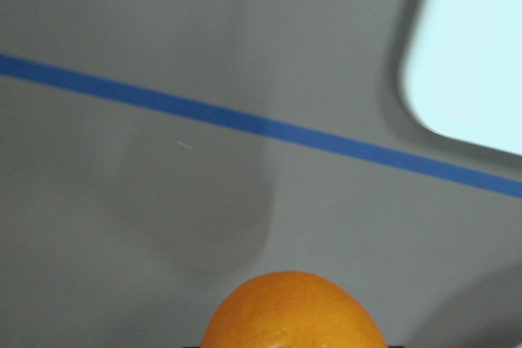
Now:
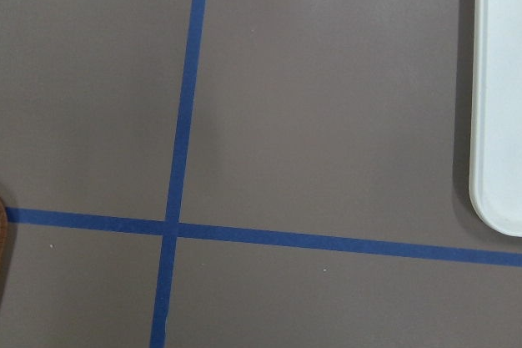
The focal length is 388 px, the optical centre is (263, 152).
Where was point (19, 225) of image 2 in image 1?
out of view
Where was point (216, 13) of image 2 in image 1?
out of view
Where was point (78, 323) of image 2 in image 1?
out of view
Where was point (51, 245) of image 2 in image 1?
out of view
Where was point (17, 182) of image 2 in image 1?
out of view
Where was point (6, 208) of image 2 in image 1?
out of view
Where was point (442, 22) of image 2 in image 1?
out of view
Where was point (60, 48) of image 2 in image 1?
out of view
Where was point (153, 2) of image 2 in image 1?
out of view
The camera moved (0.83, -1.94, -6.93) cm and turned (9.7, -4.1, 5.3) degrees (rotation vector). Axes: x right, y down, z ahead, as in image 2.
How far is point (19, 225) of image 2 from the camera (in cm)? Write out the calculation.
Same point in image 1: out of view, so can't triangulate
Estimated depth ~ 26.3 cm
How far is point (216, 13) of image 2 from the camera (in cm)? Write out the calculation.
Same point in image 1: out of view, so can't triangulate
Estimated depth ~ 29.3 cm
